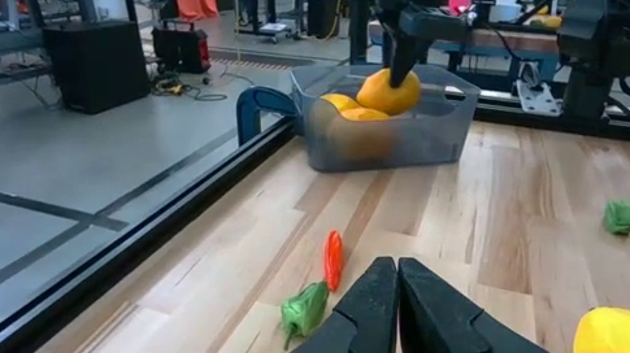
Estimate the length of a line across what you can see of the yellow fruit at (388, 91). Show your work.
True span ≈ 6.4 cm
Edges: (361, 89), (418, 95)
Span in the image = sqrt((418 - 361)^2 + (95 - 89)^2) = 57 px
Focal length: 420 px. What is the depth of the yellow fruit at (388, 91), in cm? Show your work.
Distance = focal length * true span / span in the image = 420 * 6.4 / 57 = 47.2 cm
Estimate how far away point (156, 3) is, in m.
4.447
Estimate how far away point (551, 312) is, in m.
0.282
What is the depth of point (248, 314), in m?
0.268
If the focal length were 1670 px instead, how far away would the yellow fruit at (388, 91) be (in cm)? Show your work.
Distance = focal length * true span / span in the image = 1670 * 6.4 / 57 = 187.5 cm
